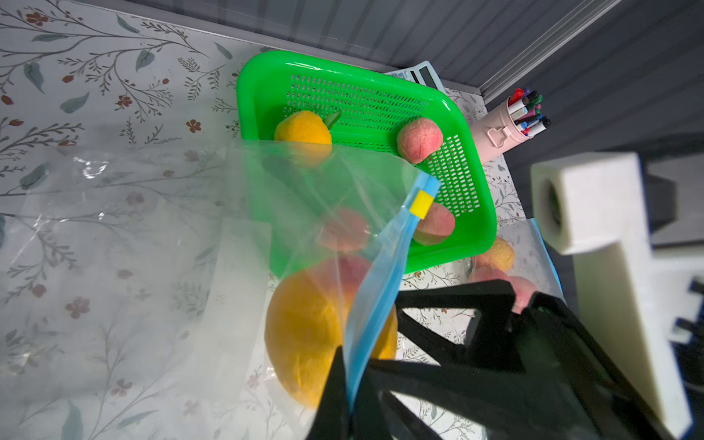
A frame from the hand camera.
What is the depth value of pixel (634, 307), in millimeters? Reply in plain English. The camera is 71 millimetres from pixel (634, 307).
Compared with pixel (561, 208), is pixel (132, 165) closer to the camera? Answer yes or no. No
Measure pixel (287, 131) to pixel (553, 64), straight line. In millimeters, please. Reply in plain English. It comes to 710 millimetres.
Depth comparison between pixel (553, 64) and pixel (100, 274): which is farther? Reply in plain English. Pixel (553, 64) is deeper.
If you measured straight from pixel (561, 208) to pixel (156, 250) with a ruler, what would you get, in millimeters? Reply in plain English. Roughly 331 millimetres in a straight line.
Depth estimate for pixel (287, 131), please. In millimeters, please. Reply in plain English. Somewhere near 281 millimetres.
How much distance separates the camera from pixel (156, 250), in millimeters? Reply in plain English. I'd say 261 millimetres.
